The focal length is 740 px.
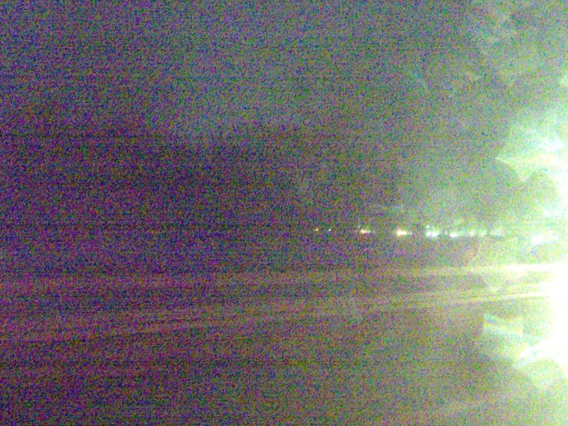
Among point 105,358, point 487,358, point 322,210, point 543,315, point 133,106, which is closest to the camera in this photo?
point 105,358

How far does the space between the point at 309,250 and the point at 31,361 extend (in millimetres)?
11505

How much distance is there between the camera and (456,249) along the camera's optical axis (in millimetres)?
15025

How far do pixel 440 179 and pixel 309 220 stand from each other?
3.94m

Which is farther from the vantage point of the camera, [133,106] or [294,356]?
[133,106]

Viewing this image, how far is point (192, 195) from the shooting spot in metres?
14.1

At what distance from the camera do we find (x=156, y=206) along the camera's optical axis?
1230cm

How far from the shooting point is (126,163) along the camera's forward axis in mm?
13948

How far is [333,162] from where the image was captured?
21228 mm

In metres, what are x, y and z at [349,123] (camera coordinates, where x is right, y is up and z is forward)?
(1.95, 2.57, 22.51)

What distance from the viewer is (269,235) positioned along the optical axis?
71.1 feet

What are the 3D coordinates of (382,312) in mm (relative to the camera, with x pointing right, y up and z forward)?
(1712, -1676, 13052)

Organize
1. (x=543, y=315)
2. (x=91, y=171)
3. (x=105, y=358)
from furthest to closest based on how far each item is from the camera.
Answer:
(x=543, y=315) → (x=91, y=171) → (x=105, y=358)

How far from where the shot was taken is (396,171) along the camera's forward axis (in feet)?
67.5

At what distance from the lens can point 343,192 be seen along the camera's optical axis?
786 inches

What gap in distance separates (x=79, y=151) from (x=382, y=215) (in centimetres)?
997

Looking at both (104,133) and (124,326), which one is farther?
(104,133)

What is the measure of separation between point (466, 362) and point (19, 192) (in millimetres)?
7098

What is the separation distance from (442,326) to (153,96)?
6.37m

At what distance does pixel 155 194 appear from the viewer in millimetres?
13494

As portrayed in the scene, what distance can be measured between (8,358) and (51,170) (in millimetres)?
5970

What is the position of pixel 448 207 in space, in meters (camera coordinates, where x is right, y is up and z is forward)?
(4.91, 0.15, 22.44)
